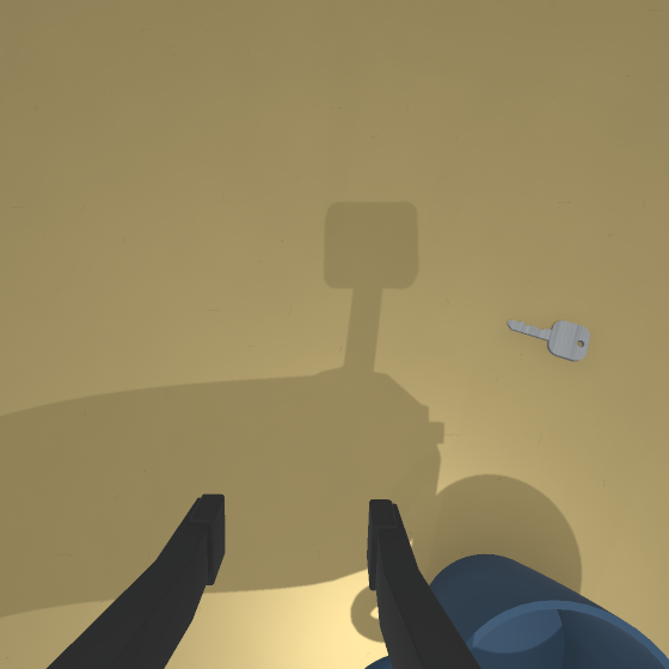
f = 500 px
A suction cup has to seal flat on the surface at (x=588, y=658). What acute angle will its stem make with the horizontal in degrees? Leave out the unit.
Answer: 2
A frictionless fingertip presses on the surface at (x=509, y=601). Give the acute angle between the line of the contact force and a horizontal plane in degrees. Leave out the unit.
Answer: 0
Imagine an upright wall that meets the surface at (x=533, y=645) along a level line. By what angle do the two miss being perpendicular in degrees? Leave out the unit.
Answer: 0
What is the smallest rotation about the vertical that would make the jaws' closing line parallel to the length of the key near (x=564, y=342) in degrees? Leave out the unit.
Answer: 18
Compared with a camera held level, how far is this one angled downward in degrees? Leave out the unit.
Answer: 75
